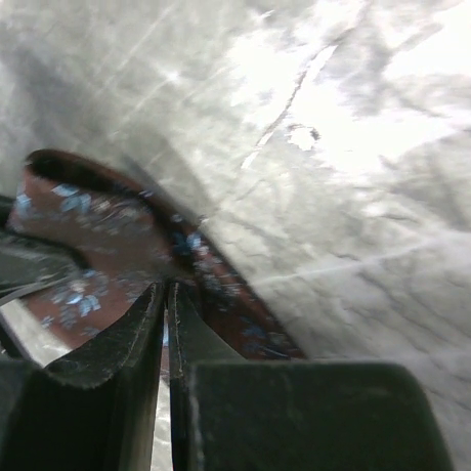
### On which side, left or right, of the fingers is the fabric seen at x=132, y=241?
left

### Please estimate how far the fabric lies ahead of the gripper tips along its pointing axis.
0.01 meters

